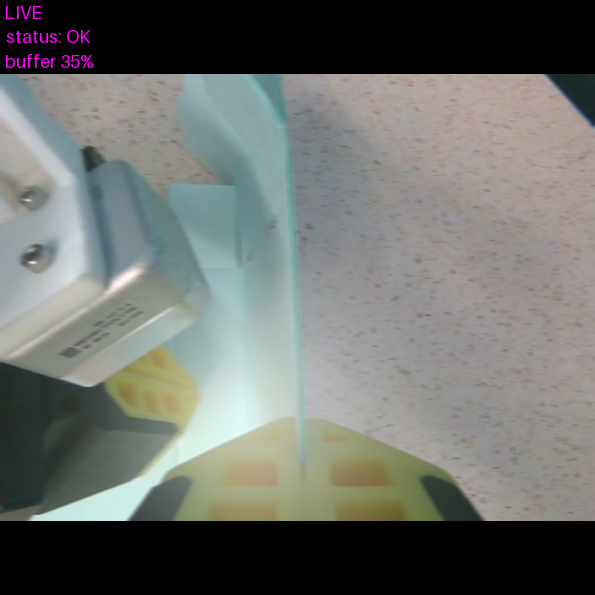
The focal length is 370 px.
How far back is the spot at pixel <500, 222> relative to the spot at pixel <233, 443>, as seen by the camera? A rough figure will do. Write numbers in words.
Nineteen centimetres.
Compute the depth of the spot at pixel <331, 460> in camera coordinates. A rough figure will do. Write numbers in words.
Seven centimetres.
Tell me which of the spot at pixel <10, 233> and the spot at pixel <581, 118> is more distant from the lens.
The spot at pixel <581, 118>.
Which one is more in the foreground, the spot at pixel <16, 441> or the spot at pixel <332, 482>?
The spot at pixel <332, 482>.
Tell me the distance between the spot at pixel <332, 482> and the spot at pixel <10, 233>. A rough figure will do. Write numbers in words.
Eight centimetres.
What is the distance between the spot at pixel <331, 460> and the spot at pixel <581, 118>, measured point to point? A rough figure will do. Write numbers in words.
Thirty-nine centimetres.
